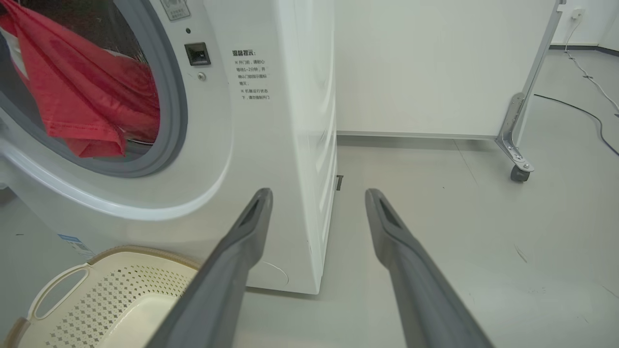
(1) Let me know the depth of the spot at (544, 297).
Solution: 17.0 in.
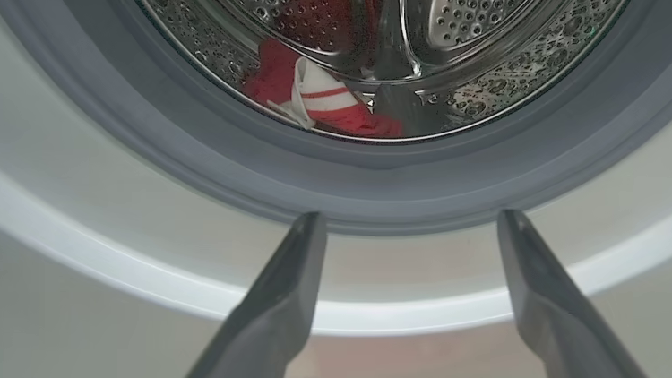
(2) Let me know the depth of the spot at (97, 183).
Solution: 9.2 in.
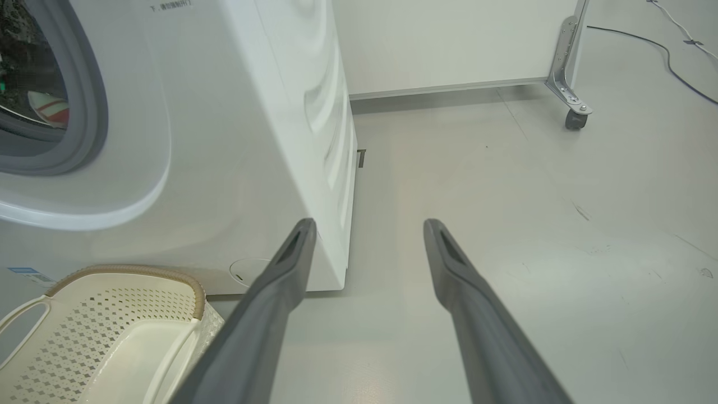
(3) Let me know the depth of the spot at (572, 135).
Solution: 25.9 in.
